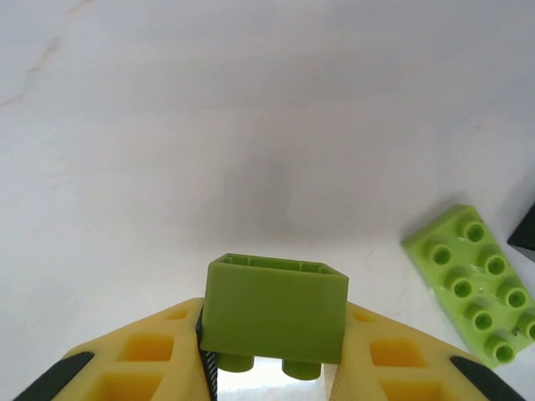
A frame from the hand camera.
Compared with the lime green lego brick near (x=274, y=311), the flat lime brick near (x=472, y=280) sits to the right in the photo.
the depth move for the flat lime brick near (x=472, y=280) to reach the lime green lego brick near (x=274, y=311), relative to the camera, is closer
